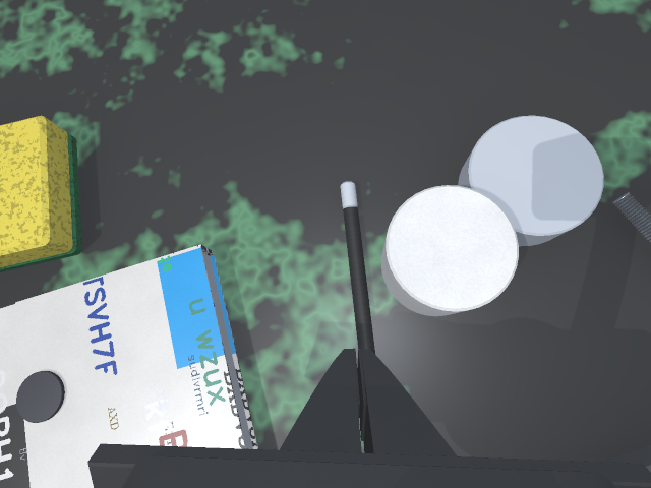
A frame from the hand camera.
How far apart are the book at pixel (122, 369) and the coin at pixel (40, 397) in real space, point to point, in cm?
roughly 3.7 cm
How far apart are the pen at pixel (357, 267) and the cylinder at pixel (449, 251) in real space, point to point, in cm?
roughly 4.8 cm
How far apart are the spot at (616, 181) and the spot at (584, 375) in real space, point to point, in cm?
roughly 9.2 cm
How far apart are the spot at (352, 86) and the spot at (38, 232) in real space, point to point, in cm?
roughly 17.1 cm
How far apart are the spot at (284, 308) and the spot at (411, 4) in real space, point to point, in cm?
roughly 18.2 cm
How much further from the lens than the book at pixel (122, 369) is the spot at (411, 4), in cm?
roughly 4.8 cm
